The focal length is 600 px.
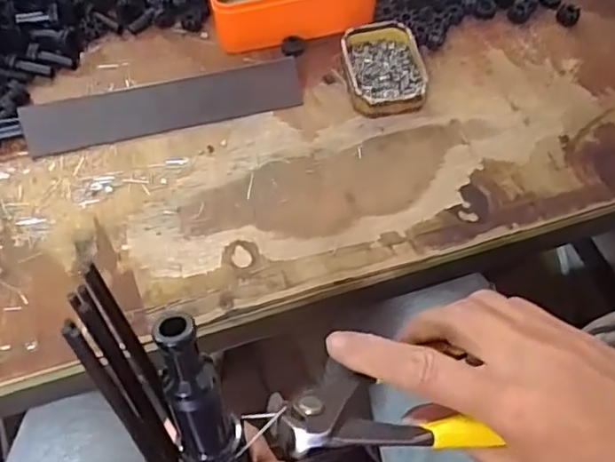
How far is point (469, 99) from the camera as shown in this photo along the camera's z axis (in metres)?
0.485

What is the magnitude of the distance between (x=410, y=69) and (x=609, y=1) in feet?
0.657

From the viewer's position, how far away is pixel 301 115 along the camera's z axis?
19.04 inches

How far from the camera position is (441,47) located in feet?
1.692

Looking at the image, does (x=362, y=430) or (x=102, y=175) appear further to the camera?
(x=102, y=175)

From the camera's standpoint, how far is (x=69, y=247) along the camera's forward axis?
425mm

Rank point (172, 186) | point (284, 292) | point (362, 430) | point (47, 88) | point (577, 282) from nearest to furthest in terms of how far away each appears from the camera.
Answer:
point (362, 430), point (284, 292), point (172, 186), point (47, 88), point (577, 282)

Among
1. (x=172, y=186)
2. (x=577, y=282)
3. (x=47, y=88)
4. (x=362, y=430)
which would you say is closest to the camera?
(x=362, y=430)

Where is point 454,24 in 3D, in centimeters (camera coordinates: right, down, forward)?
(12.9, -18.1, 52.4)

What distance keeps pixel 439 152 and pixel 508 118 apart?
64mm

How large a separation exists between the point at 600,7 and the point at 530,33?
7.4 centimetres

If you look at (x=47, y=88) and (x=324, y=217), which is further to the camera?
(x=47, y=88)

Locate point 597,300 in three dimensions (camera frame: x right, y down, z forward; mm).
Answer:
(501, 120, 1033)

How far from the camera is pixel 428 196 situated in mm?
438

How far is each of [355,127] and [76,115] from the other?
21.8 centimetres

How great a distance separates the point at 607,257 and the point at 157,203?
813 mm

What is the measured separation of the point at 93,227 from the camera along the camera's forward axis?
0.434 meters

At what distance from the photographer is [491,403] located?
23.1 centimetres

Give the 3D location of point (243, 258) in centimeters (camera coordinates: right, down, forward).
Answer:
(-4.5, 1.9, 41.8)

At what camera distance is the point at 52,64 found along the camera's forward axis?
51.1cm

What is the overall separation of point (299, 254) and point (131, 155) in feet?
0.523

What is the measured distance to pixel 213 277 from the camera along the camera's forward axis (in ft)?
1.350
